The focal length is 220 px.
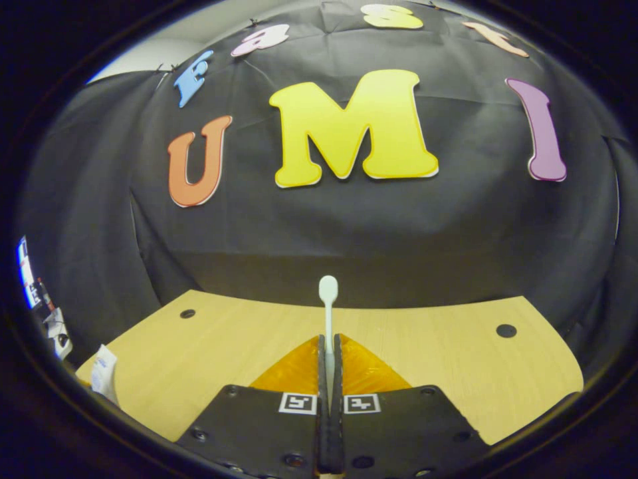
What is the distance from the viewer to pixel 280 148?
1.426 feet

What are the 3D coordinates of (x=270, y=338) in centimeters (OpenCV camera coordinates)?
(-10.6, 23.8, 40.0)

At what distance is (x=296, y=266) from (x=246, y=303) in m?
0.219

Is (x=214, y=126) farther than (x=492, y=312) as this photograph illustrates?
Yes

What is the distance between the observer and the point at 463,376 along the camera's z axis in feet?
0.694

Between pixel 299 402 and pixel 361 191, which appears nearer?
pixel 299 402

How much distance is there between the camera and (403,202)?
377mm

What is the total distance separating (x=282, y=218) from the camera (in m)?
0.468

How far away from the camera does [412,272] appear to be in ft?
1.363

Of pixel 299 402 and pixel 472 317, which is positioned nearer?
pixel 299 402

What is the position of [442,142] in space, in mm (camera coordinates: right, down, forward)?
(229, -212, 315)

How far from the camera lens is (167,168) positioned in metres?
0.546

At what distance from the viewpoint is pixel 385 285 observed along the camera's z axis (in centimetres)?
44.5

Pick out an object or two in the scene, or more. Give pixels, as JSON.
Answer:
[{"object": "brush", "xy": [328, 313]}]

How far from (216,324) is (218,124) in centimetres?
60.8

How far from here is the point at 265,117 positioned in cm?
43.0

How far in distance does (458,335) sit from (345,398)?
39.6 cm

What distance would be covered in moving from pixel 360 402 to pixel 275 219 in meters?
0.449
